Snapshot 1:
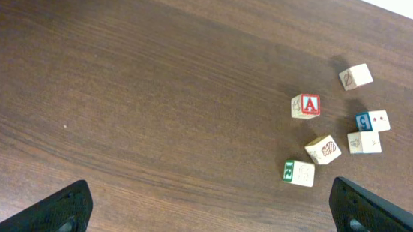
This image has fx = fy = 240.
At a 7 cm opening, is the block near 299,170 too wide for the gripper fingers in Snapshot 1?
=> no
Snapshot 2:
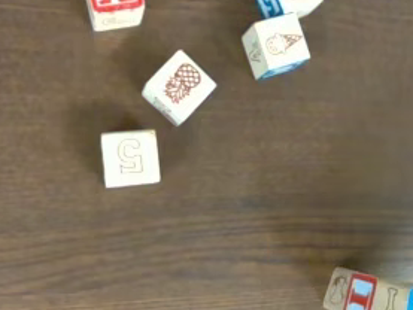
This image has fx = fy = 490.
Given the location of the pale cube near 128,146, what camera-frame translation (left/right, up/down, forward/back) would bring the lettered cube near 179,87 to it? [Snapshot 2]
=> 2.7 cm to the left, 3.6 cm down, 1.1 cm back
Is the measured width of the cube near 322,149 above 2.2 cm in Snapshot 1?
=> yes
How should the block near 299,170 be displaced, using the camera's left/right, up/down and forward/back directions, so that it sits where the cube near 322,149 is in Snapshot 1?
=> 3.7 cm to the right, 2.6 cm up, 1.3 cm forward
